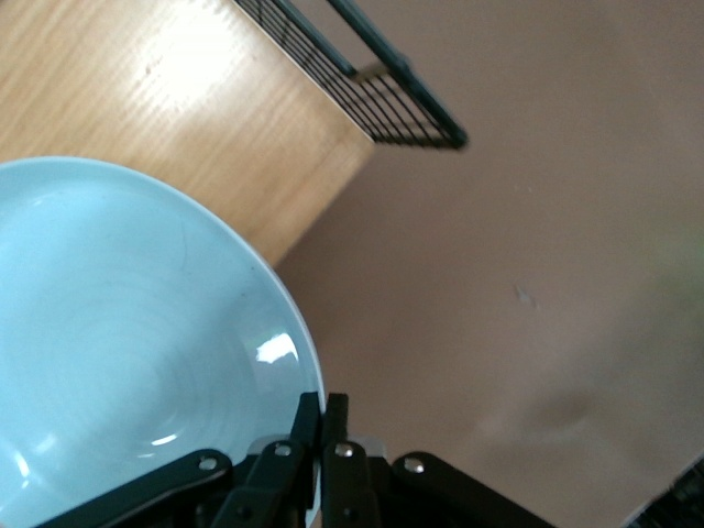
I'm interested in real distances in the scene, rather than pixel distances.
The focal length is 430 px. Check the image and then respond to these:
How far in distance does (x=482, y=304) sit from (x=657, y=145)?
0.769ft

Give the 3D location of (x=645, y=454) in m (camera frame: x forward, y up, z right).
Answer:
(0.565, -0.254, 0.389)

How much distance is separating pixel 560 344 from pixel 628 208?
0.529 feet

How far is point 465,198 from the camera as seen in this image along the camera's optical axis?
1.293 ft

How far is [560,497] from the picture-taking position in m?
0.56

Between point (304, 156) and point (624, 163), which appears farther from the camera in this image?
point (624, 163)

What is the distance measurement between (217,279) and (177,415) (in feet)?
0.21

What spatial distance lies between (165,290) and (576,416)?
521 millimetres

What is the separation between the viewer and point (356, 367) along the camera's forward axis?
0.43m

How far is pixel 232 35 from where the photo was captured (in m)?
0.17

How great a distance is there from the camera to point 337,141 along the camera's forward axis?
19.7 centimetres

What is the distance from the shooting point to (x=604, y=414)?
52.4cm

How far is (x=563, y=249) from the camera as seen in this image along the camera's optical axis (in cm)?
43.5

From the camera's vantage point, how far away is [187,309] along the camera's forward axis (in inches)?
6.49

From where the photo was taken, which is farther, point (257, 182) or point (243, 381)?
point (257, 182)

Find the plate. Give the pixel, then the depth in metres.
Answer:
(131,331), 0.172 metres

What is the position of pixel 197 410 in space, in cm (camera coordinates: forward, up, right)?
(17.6, -6.0, -6.5)
